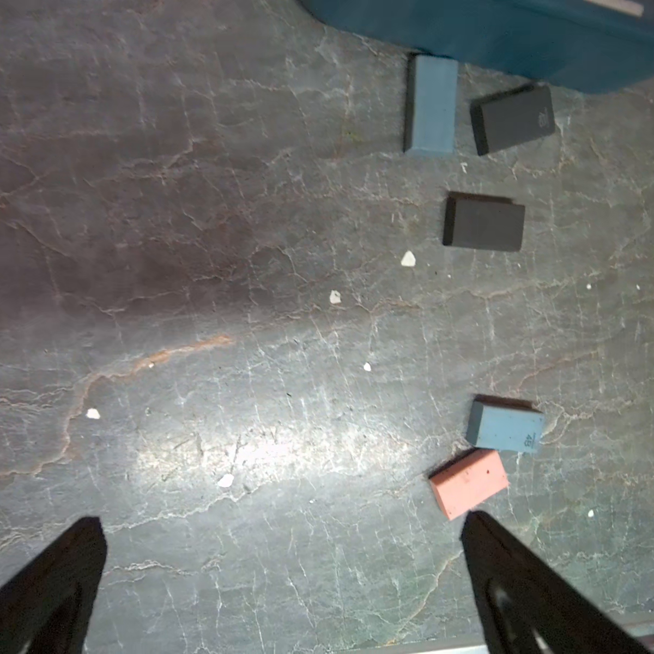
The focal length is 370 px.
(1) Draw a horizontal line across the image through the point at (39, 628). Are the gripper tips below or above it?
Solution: above
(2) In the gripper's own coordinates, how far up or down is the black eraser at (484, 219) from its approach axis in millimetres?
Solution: up by 44 mm
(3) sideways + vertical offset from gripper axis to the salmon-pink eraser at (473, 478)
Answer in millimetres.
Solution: right by 117 mm, then down by 92 mm
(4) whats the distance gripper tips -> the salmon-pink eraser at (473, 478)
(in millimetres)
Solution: 178 mm
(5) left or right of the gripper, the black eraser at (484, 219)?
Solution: right
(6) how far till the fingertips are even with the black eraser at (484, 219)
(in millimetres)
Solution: 149 mm
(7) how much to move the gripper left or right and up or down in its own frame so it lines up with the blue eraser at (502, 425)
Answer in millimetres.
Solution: right by 134 mm, then down by 65 mm
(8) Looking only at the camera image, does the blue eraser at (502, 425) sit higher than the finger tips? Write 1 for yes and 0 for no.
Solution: 1
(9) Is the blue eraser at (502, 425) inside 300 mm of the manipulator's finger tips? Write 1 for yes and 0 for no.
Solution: 1
